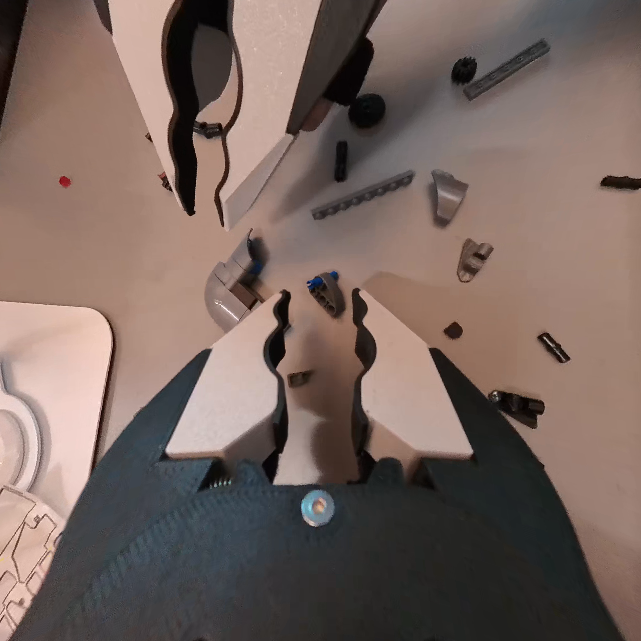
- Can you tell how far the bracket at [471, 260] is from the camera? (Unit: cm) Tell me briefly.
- Somewhere near 14.7 centimetres.
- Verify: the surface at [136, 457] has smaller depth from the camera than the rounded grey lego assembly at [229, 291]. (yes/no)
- Yes.
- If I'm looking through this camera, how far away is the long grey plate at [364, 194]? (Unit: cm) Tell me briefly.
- The depth is 16.5 centimetres.
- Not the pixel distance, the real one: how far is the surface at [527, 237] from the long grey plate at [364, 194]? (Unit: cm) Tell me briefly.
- That's roughly 9.4 centimetres.
